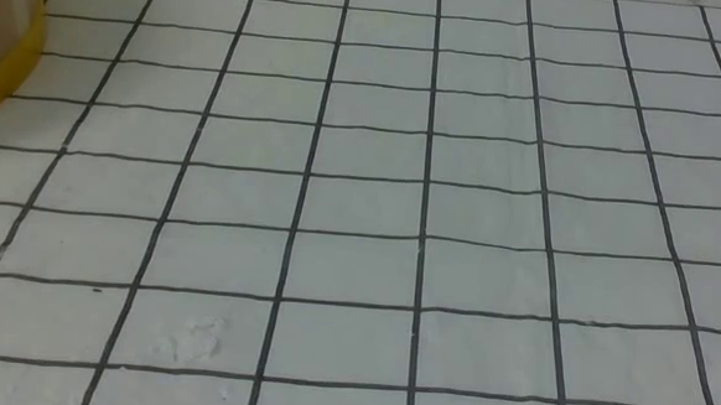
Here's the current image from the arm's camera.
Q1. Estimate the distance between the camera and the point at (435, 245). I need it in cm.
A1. Approximately 41.0 centimetres

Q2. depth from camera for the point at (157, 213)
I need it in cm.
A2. Approximately 42.0 centimetres

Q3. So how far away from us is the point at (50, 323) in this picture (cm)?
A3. Approximately 36.7 centimetres

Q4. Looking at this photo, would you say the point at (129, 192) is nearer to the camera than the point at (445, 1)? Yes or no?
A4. Yes

